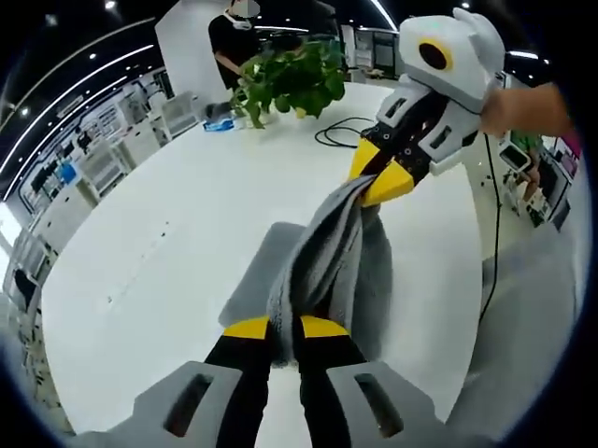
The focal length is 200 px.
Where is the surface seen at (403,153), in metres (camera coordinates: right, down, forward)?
(0.091, -0.060, 0.136)

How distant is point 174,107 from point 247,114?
2.227 m

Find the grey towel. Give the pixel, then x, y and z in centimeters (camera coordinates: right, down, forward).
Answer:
(322,266), at (2.0, 2.6, 12.7)

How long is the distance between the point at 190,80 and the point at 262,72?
2.964m

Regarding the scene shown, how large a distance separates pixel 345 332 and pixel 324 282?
45 millimetres

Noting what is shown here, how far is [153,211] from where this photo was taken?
42.7cm

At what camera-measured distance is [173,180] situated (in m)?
0.511

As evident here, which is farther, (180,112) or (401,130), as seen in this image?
(180,112)

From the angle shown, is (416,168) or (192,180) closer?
(416,168)

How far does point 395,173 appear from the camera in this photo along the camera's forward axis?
139 mm

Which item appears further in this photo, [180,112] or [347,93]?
[180,112]

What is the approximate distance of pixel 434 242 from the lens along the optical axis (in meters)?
0.275

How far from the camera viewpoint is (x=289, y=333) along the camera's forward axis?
0.323 ft

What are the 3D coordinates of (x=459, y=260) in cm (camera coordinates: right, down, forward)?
(28.4, 5.8, 24.3)

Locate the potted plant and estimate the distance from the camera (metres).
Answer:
(291, 79), 0.448 metres

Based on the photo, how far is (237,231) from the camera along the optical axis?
0.345 metres

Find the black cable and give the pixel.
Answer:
(341, 135)

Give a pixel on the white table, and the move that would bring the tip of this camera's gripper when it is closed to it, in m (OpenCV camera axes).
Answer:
[168,243], offset (-0.248, -0.018, 0.222)

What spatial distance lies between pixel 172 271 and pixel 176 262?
0.060 feet

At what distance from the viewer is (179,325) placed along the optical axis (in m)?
0.236

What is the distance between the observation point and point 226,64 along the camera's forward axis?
1.044 m
